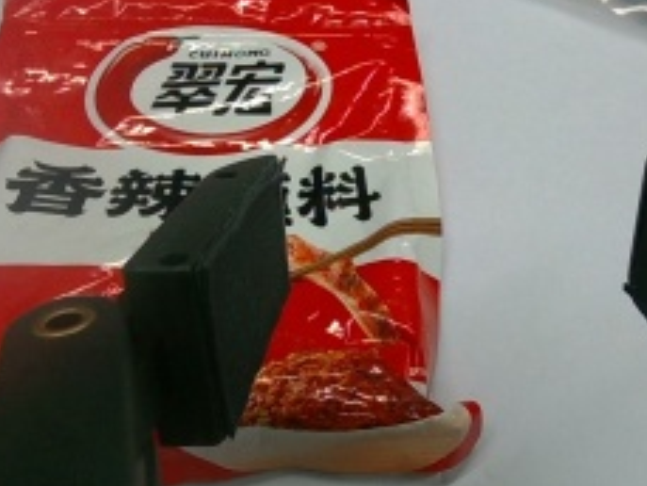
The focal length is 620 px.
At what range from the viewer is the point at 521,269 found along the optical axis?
0.646 feet

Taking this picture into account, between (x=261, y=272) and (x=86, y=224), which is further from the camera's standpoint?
(x=86, y=224)

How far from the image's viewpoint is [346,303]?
172 mm

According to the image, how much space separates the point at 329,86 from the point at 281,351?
4.51 inches

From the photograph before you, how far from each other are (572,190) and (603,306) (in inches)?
1.97

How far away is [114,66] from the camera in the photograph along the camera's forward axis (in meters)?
0.24

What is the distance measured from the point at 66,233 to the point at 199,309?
0.405ft

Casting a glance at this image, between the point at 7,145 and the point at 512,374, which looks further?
the point at 7,145

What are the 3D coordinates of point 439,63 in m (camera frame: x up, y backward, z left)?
(0.078, -0.261, -0.051)

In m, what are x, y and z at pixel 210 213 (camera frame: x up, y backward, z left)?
(0.004, -0.090, 0.015)

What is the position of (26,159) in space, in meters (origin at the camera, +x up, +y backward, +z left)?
(0.026, -0.208, 0.091)

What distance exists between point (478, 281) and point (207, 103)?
0.12m

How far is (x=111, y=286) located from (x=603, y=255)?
15.4 centimetres

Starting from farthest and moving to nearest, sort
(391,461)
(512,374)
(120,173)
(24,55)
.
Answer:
(24,55) → (120,173) → (512,374) → (391,461)

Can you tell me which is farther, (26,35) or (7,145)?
(26,35)

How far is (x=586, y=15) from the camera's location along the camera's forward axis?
0.29m

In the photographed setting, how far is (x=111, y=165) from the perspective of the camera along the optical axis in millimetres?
214

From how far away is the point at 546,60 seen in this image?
265 millimetres

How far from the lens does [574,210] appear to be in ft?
0.70

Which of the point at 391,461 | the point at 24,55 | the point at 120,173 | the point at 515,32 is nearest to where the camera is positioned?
the point at 391,461

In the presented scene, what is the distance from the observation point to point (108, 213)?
194mm

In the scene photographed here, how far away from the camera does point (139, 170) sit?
0.694 ft

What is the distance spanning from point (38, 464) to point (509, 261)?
0.545 ft
